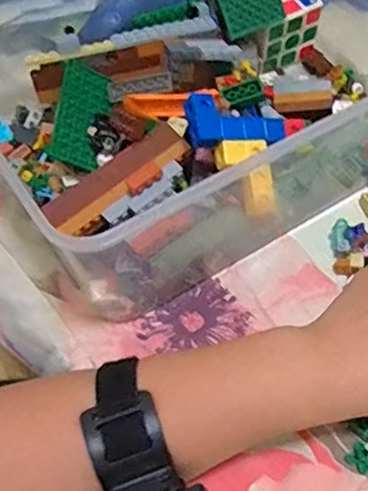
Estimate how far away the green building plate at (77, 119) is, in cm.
44.1
